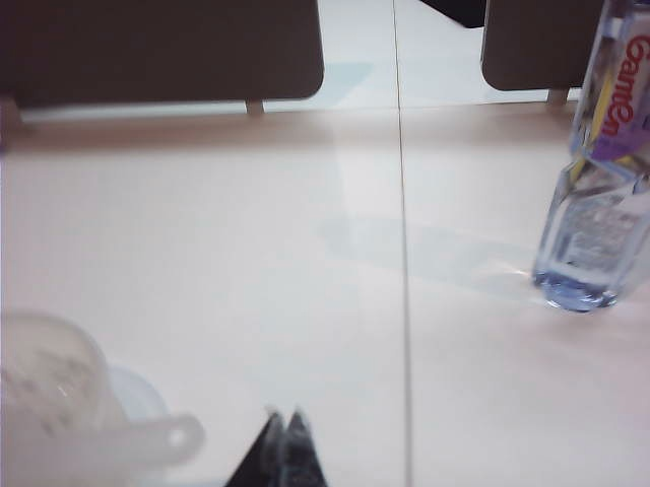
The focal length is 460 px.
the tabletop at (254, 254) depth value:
0.412 m
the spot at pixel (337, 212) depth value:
0.454 m
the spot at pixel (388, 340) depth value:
0.329 m
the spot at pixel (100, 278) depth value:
0.401 m
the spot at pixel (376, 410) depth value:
0.288 m
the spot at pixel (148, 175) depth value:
0.536 m
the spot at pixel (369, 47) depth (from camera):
0.831 m
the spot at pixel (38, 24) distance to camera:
0.579 m
